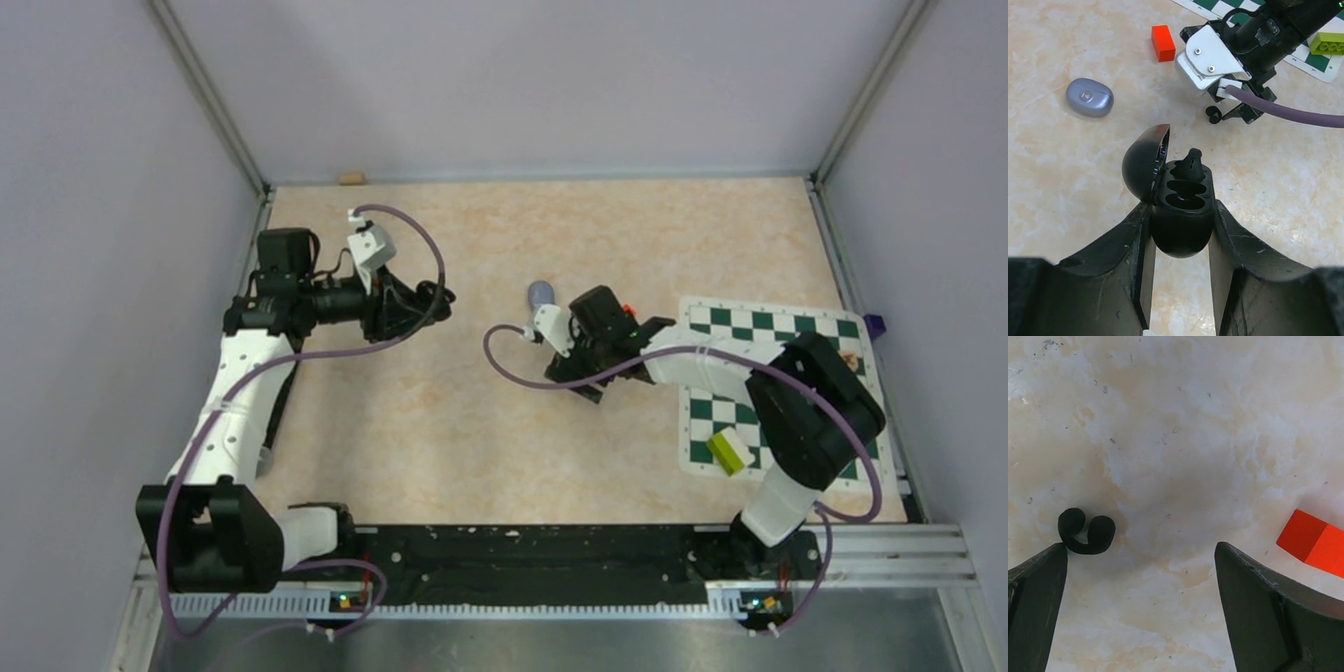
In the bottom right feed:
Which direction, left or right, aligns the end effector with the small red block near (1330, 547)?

Right.

